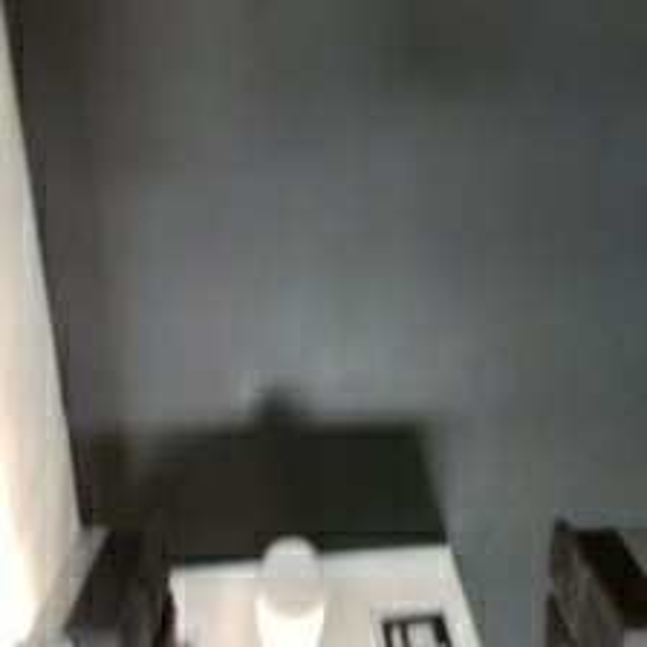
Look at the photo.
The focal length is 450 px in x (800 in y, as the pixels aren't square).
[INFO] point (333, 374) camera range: 12.9 cm
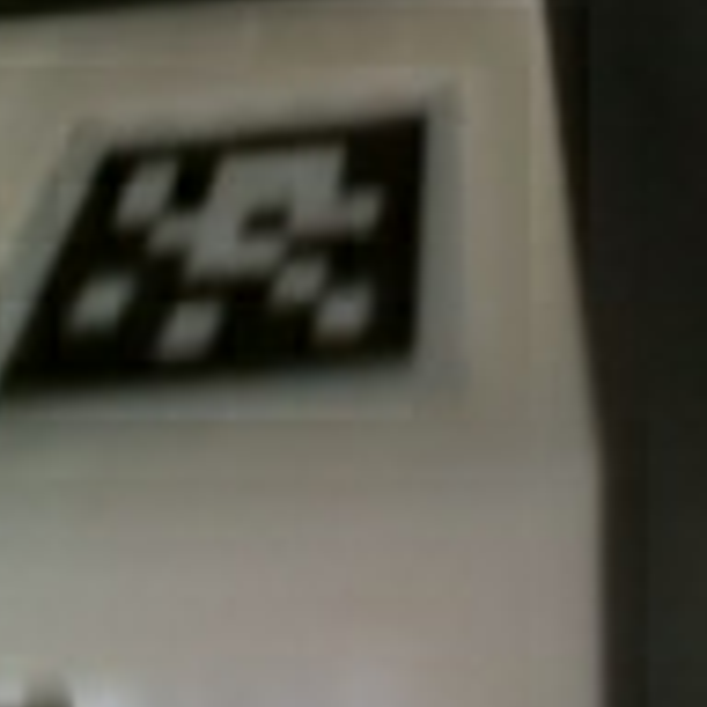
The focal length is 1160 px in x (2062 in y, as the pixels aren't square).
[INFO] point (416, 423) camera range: 5.2 cm
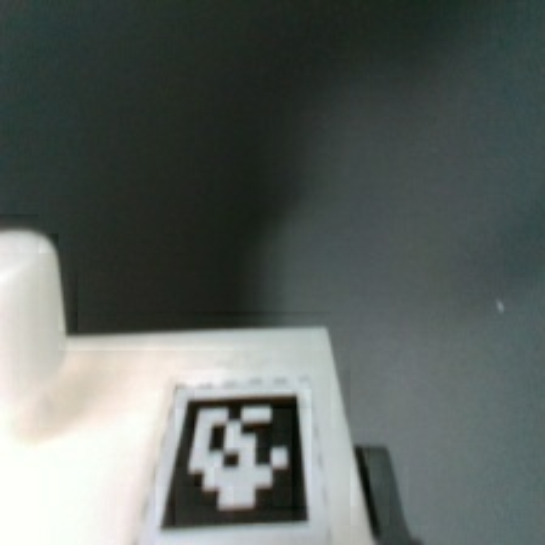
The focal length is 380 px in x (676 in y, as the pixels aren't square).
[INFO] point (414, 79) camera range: 10.9 cm
